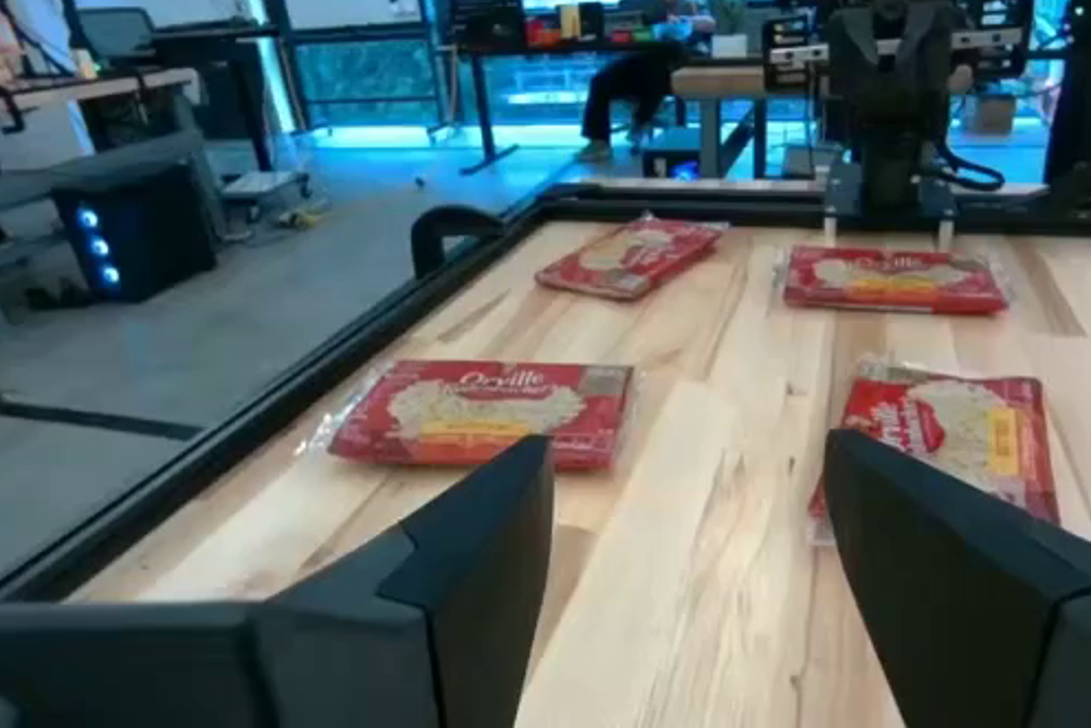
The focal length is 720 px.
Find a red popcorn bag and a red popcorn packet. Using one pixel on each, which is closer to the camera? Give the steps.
Red popcorn bag: pixel (836, 278), depth ≈ 58.7 cm
Red popcorn packet: pixel (445, 410), depth ≈ 42.4 cm
Compare the depths: 42.4 < 58.7
Answer: red popcorn packet
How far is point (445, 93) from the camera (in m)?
4.562
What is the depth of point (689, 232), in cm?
72.1
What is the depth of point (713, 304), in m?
0.584
